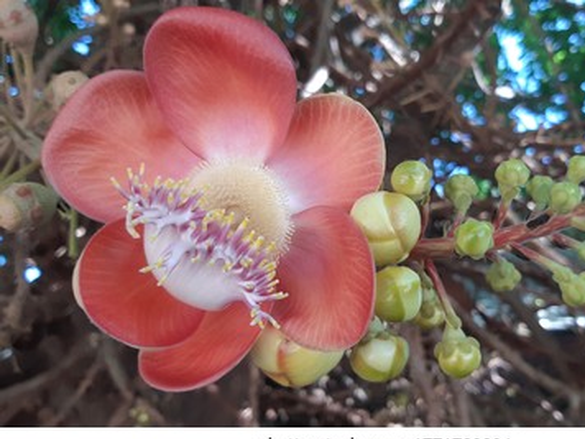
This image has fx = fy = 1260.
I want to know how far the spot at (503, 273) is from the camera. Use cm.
I'd estimate 34.7 cm.
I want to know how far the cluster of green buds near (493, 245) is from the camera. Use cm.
I'd estimate 33.5 cm.
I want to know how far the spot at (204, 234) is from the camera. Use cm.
I'd estimate 33.3 cm.
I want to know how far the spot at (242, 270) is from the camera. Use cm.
I'd estimate 33.2 cm.
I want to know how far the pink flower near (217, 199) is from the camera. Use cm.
I'd estimate 35.2 cm.
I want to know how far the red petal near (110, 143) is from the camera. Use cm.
I'd estimate 35.6 cm.
